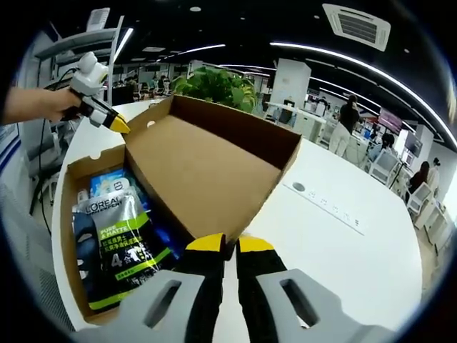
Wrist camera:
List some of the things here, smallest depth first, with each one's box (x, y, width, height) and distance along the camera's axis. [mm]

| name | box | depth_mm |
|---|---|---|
| open cardboard box | [61, 96, 240, 228] | 203 |
| green leafy plant | [172, 66, 84, 47] | 507 |
| computer monitor | [112, 86, 22, 20] | 1924 |
| white office chair | [318, 119, 20, 30] | 2241 |
| white office chair | [264, 108, 17, 16] | 4163 |

